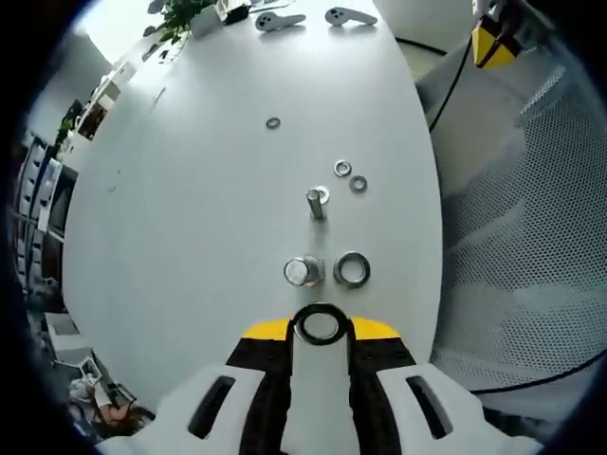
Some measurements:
Q1. From this vantage point, how far off is the spot at column 358, row 278? Use metres. No need to be exact. Format: JSON
A1. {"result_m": 0.19}

Q2. Could you estimate how far the spot at column 248, row 171 is from the camera? Use metres. No need to be exact. Format: JSON
A2. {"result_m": 0.22}

Q3. Tell me the distance between the camera and the spot at column 319, row 364. Use metres. No need to be exact. Format: JSON
A3. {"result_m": 0.18}

Q4. Along the viewing direction, how far away is the spot at column 334, row 277? Use metres. No need to be exact. Format: JSON
A4. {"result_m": 0.19}

Q5. Which is at less depth: the spot at column 248, row 294 or the spot at column 218, row 376? Format: JSON
A5. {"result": "spot at column 218, row 376"}

